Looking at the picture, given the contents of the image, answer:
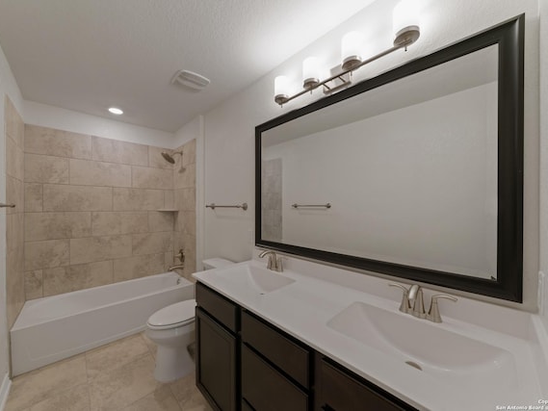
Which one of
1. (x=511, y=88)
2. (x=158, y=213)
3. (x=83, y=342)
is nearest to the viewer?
(x=511, y=88)

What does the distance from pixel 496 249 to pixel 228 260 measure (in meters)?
1.85

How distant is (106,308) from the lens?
2.08m

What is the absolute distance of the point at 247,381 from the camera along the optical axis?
3.37ft

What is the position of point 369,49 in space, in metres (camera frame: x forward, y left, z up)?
(1.11, -0.49, 0.80)

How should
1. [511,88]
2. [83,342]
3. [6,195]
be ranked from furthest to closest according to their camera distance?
[83,342] → [6,195] → [511,88]

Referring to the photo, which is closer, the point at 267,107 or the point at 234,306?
the point at 234,306

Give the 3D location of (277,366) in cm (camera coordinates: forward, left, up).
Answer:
(88, -1, -66)

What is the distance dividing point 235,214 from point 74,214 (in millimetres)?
1938

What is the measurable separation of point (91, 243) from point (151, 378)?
1.72 metres

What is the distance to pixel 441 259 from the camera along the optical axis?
90 cm

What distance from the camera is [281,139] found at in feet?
5.19

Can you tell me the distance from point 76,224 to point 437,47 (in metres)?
3.42

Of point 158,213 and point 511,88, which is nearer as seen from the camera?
point 511,88

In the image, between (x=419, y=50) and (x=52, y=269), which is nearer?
(x=419, y=50)

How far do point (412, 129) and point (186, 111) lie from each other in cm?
226

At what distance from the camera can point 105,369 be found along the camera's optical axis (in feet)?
5.77

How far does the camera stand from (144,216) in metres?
2.89

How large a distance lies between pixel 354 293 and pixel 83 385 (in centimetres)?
212

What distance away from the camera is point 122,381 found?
1634mm

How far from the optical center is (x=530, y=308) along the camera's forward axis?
2.37ft

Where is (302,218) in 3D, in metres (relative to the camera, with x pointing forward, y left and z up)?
(1.46, -0.19, -0.09)

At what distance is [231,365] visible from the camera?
3.67ft
